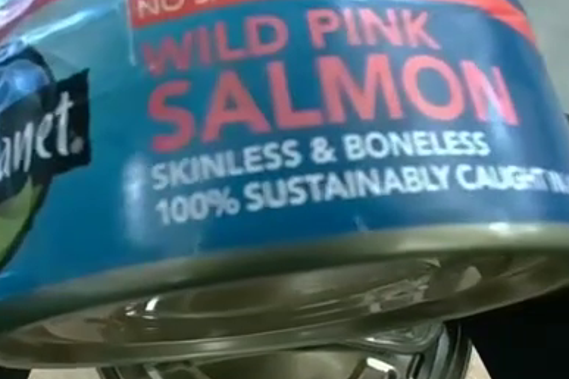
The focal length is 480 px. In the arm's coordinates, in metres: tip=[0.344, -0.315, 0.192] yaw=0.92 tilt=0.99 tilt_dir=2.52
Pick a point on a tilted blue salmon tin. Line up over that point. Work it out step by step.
Tilted blue salmon tin: pixel (277, 128)
Spot straight below the gripper: (261, 222)
Offset right in the picture ≈ -0.002 m
Offset up in the picture ≈ -0.019 m, ignoring height (the point only appears above the landing spot because of the viewpoint)
Picture right, in the arm's axes = (cos(yaw), sin(yaw)) = (cos(0.92), sin(0.92)) = (0.606, 0.796)
Picture up, in the arm's axes = (-sin(yaw), cos(yaw)) = (-0.796, 0.606)
Move = offset right × picture right + offset up × picture up = -0.002 × (0.606, 0.796) + (-0.019) × (-0.796, 0.606) = (0.014, -0.013) m
New position = tip + move = (0.344, -0.315) + (0.014, -0.013) = (0.358, -0.328) m
Distance to move = √(0.014² + (-0.013)²) = 0.019 m
Lined up before moving (within 0.02 m)? 0.019 < 0.02, so yes
